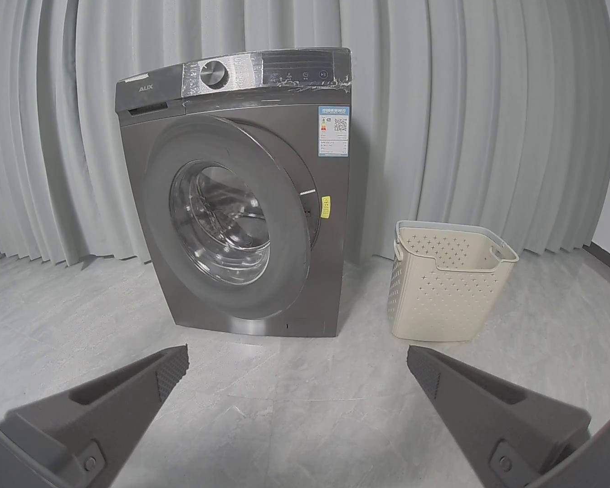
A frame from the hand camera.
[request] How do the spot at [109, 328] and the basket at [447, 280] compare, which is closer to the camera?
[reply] basket at [447, 280]
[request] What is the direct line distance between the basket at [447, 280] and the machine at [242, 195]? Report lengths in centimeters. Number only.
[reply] 63.4
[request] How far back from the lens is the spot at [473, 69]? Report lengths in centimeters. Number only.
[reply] 77.0
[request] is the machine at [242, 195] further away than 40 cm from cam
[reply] Yes
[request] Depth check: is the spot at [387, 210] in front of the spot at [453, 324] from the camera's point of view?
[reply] No
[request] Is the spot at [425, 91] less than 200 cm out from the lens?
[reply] Yes
